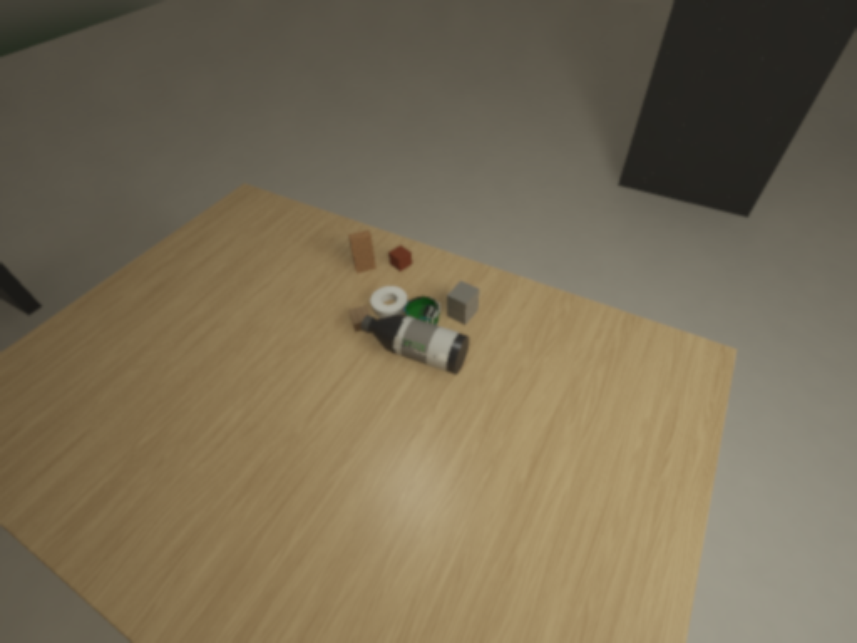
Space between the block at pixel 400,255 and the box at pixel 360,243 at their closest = 2.9 centimetres
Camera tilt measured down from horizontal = 48 degrees
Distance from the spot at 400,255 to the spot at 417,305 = 12.1 centimetres
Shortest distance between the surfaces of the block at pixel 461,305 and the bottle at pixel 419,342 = 5.5 centimetres
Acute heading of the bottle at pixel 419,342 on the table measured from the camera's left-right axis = 24 degrees
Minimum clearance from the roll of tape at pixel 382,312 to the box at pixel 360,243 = 7.7 centimetres
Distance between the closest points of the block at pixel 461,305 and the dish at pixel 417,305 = 1.2 centimetres
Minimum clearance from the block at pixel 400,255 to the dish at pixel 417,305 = 10.3 centimetres
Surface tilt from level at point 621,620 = 0 degrees
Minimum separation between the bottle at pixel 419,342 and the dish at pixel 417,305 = 0.9 centimetres
